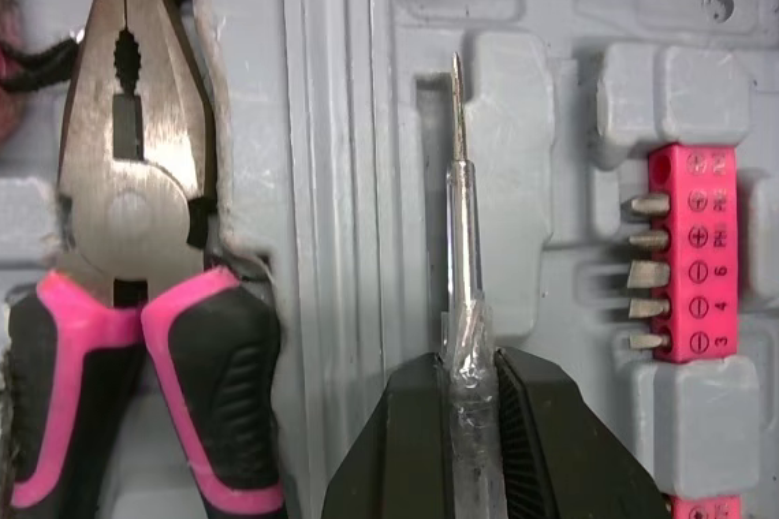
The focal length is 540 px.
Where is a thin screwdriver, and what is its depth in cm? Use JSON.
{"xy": [458, 238], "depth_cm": 10.5}
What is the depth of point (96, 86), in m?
0.097
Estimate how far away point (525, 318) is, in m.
0.105
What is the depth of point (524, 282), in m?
0.106
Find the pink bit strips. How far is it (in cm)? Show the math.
Position in the image: (693, 253)
Endpoints: (691, 146), (697, 359)
Apparent size = sqrt((697 - 691)^2 + (359 - 146)^2) = 213 px
Physical size: about 4.5 cm
Depth = focal length * physical size / apparent size = 540 * 4.5 / 213 = 11.4 cm
